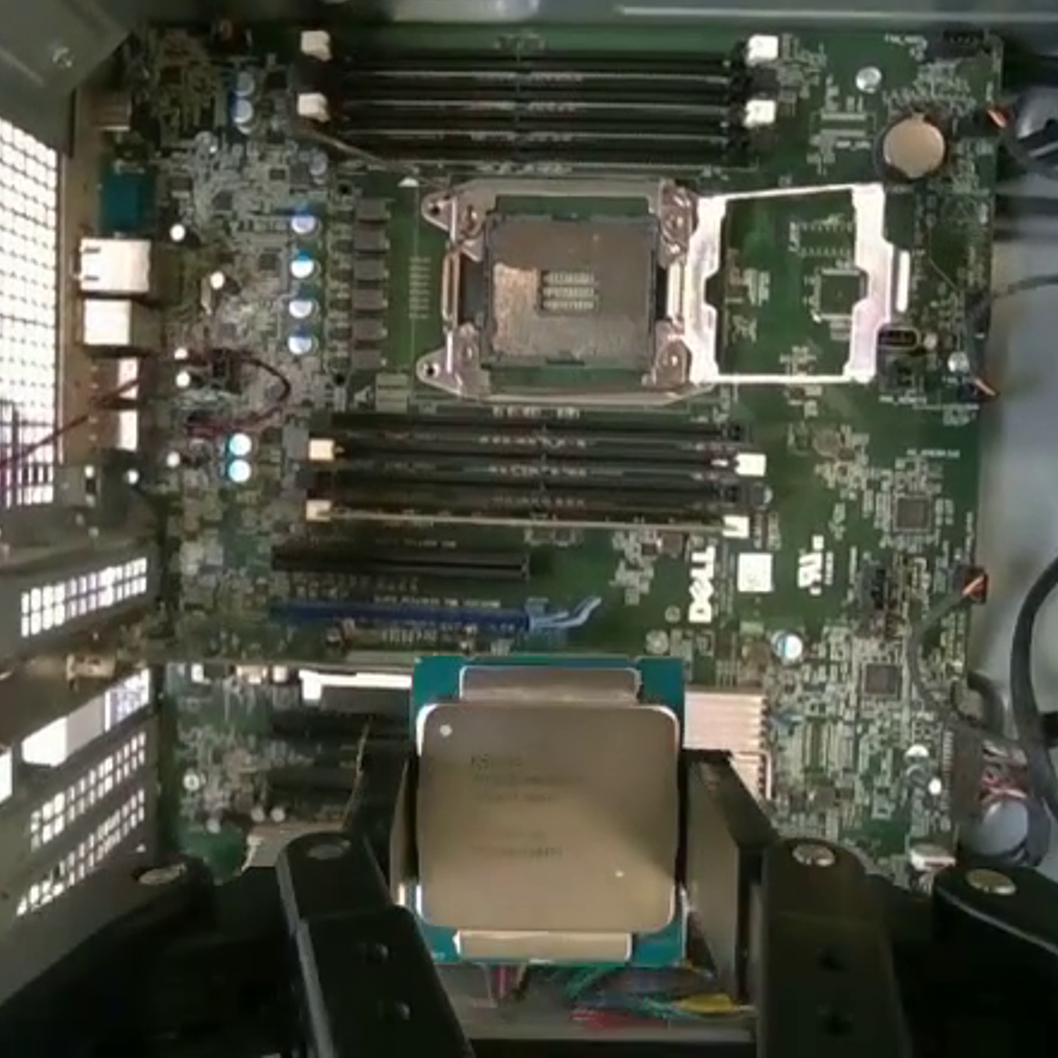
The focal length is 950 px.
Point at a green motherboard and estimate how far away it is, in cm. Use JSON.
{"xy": [575, 338], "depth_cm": 32.6}
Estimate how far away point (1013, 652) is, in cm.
33.4
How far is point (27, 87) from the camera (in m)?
0.270
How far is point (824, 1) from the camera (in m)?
0.303
